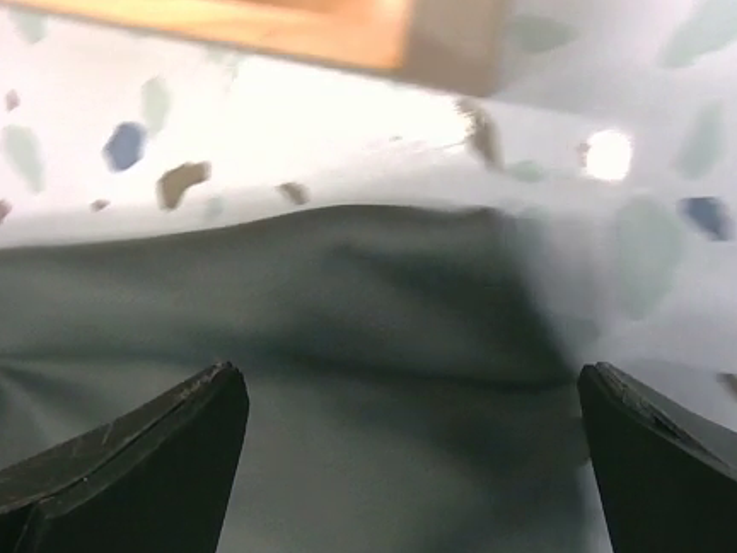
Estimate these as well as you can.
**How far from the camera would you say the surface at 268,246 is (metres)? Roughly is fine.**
0.17 metres

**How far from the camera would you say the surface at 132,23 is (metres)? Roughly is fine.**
0.13 metres

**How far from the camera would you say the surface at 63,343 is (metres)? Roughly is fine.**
0.21 metres

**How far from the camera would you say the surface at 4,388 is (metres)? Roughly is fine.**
0.22 metres

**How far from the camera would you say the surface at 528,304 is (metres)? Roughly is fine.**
0.16 metres

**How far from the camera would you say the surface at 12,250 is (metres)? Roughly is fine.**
0.22 metres

